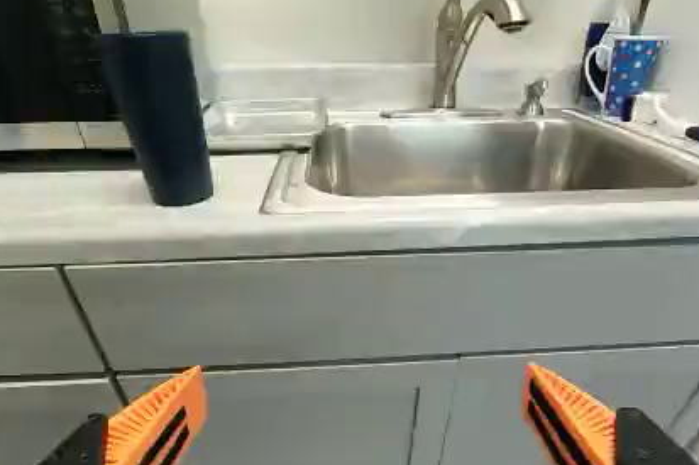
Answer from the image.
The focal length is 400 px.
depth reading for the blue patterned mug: 76.4 centimeters.
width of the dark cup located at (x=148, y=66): 7.5 centimeters.
